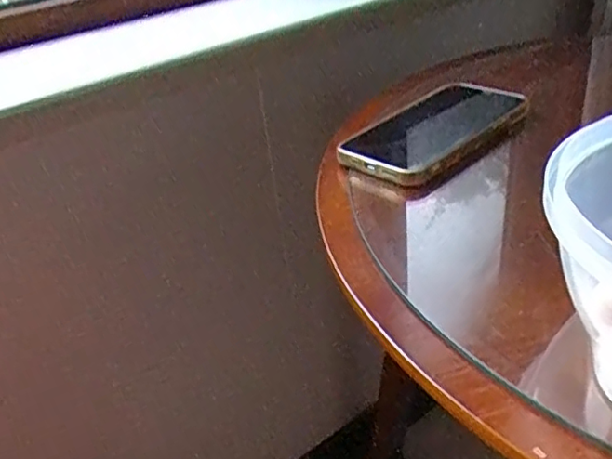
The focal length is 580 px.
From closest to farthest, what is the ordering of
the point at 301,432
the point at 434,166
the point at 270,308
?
1. the point at 434,166
2. the point at 270,308
3. the point at 301,432

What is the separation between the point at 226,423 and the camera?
2.435ft

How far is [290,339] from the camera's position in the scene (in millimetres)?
750

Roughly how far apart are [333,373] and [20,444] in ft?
1.28

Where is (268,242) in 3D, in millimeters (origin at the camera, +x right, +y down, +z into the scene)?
(-43, 14, 657)

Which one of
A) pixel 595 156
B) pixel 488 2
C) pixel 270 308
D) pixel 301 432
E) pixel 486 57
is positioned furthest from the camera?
pixel 301 432

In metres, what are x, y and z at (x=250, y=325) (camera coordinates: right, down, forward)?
(-0.068, 0.118, 0.707)

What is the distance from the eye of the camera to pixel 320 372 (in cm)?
78.7

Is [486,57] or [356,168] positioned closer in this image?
[356,168]

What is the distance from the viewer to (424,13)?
0.58m

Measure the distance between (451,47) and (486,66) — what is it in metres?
0.10

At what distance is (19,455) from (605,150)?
24.00 inches

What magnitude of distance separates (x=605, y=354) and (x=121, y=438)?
1.923ft

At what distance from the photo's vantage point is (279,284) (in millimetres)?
700

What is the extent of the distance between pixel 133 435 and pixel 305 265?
28.2 cm

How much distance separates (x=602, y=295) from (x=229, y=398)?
57.9cm

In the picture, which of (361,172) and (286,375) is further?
(286,375)

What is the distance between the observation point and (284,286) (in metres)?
0.70

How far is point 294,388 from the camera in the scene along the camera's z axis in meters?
0.78

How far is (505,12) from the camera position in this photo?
646 mm

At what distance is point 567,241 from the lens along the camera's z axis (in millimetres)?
223

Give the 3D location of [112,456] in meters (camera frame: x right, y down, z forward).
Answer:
(-0.226, 0.265, 0.675)

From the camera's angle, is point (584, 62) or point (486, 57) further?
point (584, 62)
